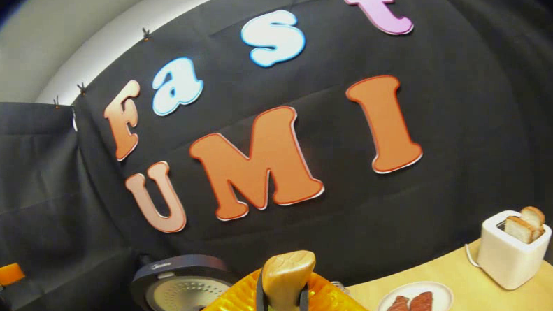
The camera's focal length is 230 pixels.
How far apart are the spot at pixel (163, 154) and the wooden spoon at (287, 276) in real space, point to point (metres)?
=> 0.779 metres.
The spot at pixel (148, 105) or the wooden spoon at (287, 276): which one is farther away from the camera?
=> The spot at pixel (148, 105).
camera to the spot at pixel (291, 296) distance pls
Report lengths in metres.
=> 0.100 metres.
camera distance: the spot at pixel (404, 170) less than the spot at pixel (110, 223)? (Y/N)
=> Y.
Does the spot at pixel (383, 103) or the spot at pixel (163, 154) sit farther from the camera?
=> The spot at pixel (163, 154).
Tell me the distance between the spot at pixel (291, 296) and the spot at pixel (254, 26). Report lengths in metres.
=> 0.823 metres.
